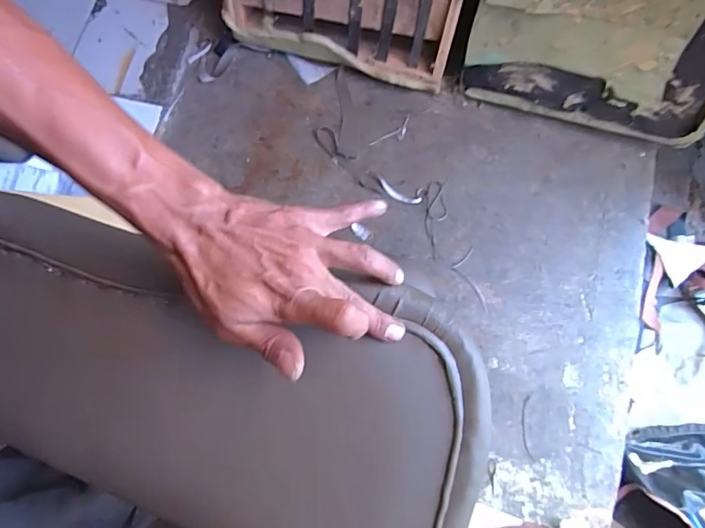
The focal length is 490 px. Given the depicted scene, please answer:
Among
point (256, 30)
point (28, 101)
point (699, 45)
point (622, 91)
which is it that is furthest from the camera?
point (256, 30)

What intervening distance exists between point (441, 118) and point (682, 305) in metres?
0.739

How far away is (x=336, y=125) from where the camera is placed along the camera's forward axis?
1.192m

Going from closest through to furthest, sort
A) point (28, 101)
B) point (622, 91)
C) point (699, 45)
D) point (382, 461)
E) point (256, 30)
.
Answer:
point (28, 101), point (382, 461), point (699, 45), point (622, 91), point (256, 30)

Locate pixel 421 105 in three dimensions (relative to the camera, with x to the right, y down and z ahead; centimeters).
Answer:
(17.4, -40.1, 119.5)

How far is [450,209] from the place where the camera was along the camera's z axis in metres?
1.154

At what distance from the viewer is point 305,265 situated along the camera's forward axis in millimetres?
325

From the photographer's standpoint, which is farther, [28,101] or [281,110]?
[281,110]

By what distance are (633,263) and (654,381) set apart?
284mm

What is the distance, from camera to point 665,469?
3.681 feet

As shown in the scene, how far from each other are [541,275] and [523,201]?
18.1cm

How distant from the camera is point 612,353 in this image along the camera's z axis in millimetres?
1075

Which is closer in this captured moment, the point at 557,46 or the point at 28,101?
the point at 28,101

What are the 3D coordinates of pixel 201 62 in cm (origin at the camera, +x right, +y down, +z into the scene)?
(-39.4, -52.7, 122.7)

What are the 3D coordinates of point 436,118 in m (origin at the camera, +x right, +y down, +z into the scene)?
(0.210, -0.365, 1.192)

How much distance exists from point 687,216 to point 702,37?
485mm

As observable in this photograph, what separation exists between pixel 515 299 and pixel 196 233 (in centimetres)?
92.5

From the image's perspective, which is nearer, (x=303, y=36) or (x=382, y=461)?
(x=382, y=461)

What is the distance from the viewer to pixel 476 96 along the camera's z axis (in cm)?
117.2

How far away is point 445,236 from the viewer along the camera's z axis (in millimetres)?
1139

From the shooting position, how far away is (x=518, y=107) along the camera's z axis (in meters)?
1.166

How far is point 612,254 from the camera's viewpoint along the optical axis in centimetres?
111.5

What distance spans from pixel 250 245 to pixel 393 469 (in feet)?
0.699
